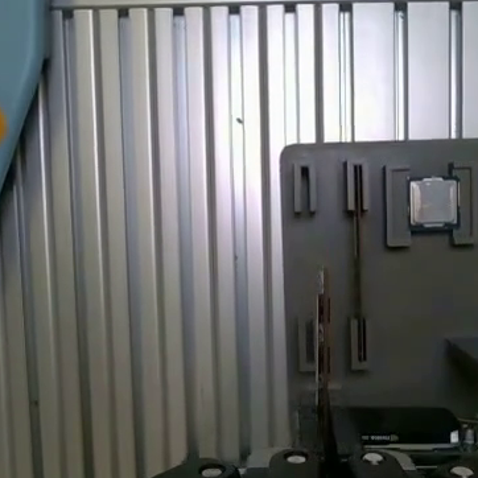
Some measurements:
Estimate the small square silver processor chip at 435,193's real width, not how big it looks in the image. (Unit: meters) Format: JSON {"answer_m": 0.033}
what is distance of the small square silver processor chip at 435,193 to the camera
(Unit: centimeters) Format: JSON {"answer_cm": 35.7}
